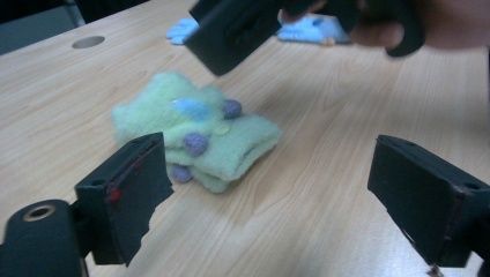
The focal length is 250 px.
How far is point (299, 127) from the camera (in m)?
0.222
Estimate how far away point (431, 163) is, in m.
0.074
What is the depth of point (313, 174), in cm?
18.4
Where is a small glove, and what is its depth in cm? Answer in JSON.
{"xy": [218, 139], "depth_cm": 17.1}
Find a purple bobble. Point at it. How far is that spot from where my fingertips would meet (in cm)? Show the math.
Where the fingertips would meet: pixel (266, 155), depth ≈ 11.4 cm
Purple bobble: pixel (194, 139), depth ≈ 16.3 cm
Forward = object depth − fingertip depth = 16.3 − 11.4 = 4.9 cm
Right of the fingertips ≈ -4.2 cm
Down from the fingertips ≈ -0.7 cm
Distance = √(forward² + right² + down²) = √(4.9² + (-4.2)² + (-0.7)²) = 6.5 cm
